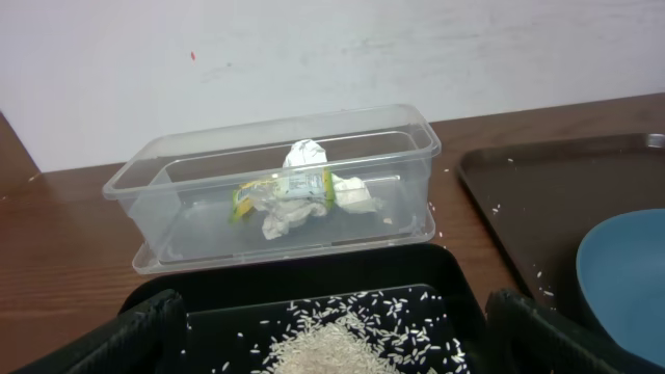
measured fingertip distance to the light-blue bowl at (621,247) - 29.3 centimeters.
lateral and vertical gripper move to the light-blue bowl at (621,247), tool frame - 23.3 centimeters right, 9.1 centimeters down.
